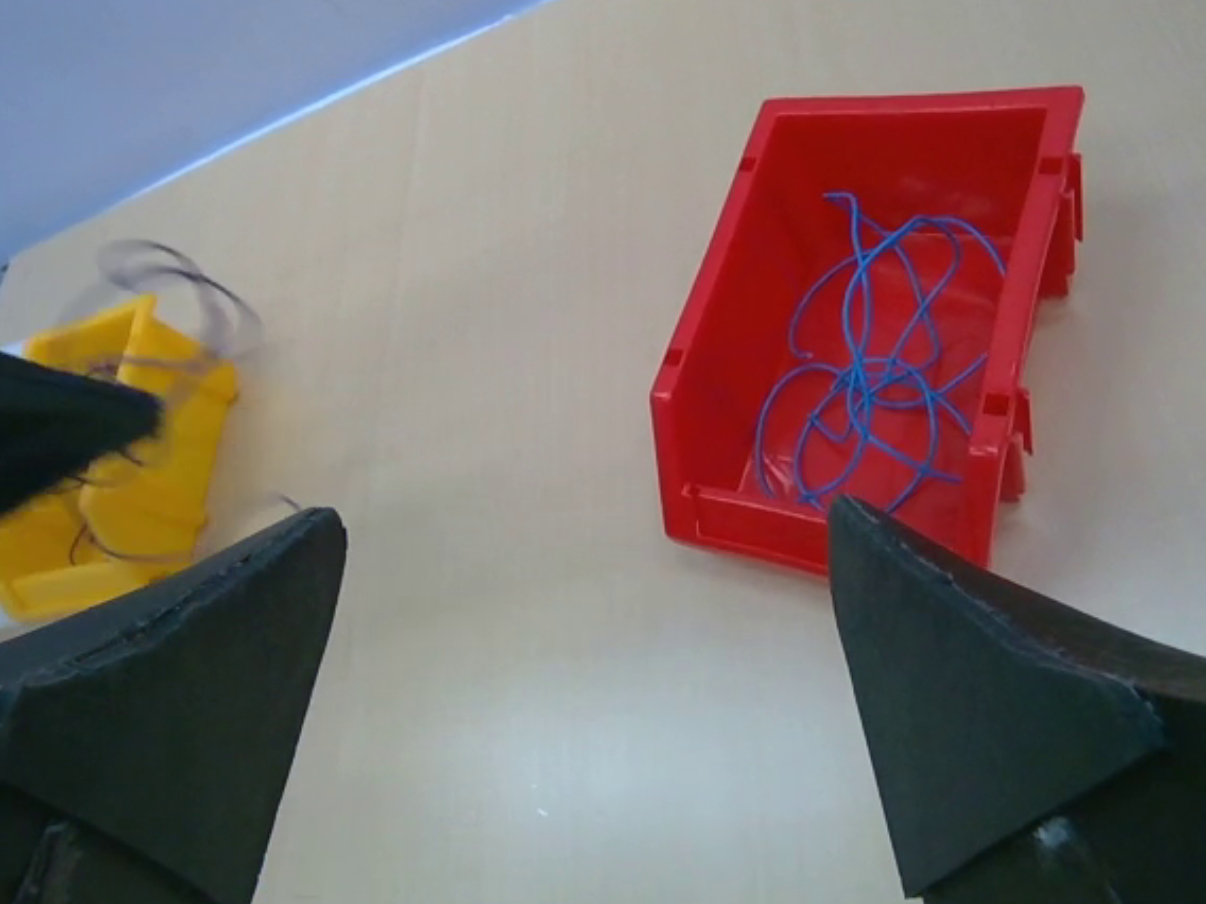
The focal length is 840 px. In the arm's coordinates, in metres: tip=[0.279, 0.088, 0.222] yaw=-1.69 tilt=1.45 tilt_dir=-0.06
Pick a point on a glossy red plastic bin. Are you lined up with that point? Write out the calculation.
Glossy red plastic bin: pixel (986, 160)
Spot straight below the gripper: (854, 731)
Error right in the image ≈ 0.095 m
Error up in the image ≈ 0.184 m
Image right, in the arm's axes = (cos(yaw), sin(yaw)) = (cos(-1.69), sin(-1.69)) = (-0.119, -0.993)
Image up, in the arm's axes = (-sin(yaw), cos(yaw)) = (0.993, -0.119)
Move = error right * image right + error up * image up = 0.095 * (-0.119, -0.993) + 0.184 * (0.993, -0.119) = (0.171, -0.116) m
Goal = tip + move = (0.279, 0.088) + (0.171, -0.116) = (0.450, -0.028) m
Length of the move = sqrt(0.171^2 + (-0.116)^2) = 0.207 m
Lined up (within 0.02 m)? 0.207 >= 0.02, so no
